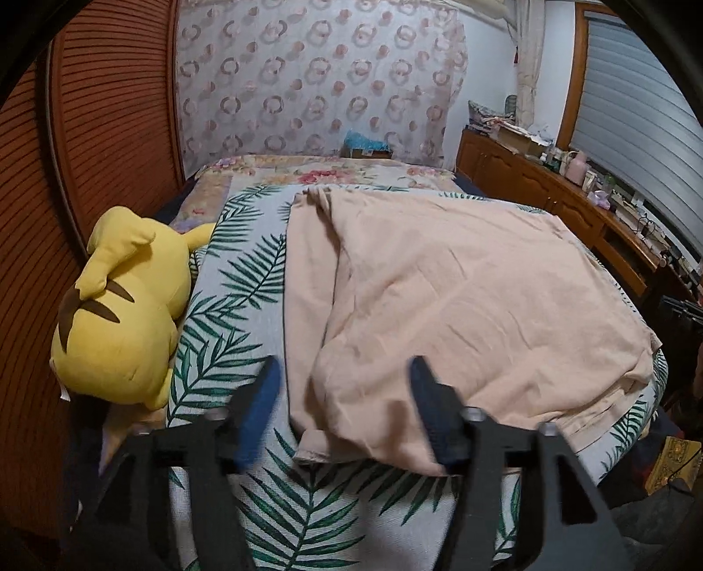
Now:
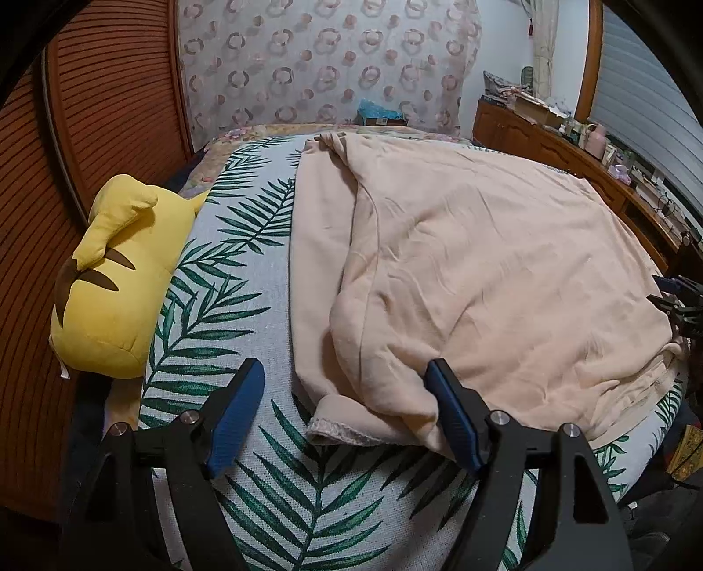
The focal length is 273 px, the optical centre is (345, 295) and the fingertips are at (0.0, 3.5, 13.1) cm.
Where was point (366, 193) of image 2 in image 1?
[346, 256]
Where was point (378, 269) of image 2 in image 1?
[352, 328]
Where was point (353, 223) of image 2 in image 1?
[335, 284]
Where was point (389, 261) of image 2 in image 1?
[362, 320]
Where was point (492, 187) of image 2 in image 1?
[463, 235]
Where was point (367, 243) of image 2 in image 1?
[346, 303]
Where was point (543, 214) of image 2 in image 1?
[512, 257]
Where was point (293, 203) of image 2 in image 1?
[285, 261]
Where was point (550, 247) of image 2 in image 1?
[516, 288]
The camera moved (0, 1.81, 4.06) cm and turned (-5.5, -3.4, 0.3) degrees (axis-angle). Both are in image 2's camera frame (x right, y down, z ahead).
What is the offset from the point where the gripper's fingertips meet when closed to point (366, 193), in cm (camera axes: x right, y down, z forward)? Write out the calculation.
Same point in image 1: (346, 256)
Lens distortion: too large to triangulate
Depth by eye ≈ 19.3 cm
Right of the camera ≈ 1.6 cm
Down from the camera ≈ -7.6 cm
Offset = (right, down, depth) - fingertips = (1.6, -7.6, 19.3) - (0.0, 3.5, 13.1) = (1.6, -11.1, 6.2) cm
Between the fingers? no
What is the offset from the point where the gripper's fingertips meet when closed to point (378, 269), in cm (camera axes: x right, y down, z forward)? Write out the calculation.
Same point in image 1: (352, 328)
Lens distortion: small
With the camera's turn undone = (352, 328) rotated by (5.5, 3.4, -0.3) degrees = (368, 302)
Shift in y = 302 - 269 = 33 px
Pixels from centre = 302 - 295 = 7 px
Depth = (focal length · move down - pixels from centre · move ahead) / shift = (273 · 1.81 - 7 · 4.06) / 33 = (494.13 - 28.42) / 33 = 465.71 / 33 = 14.1 cm
Right of the camera = (x - centre x) · depth / focal length = (378 - 345) · 14.1 / 273 = 1.7 cm
Down from the camera = (y - centre y) · depth / focal length = (269 - 295) · 14.1 / 273 = -1.3 cm
Offset = (right, down, depth) - fingertips = (1.7, -1.3, 14.1) - (0.0, 3.5, 13.1) = (1.7, -4.8, 1.0) cm
Between the fingers? no
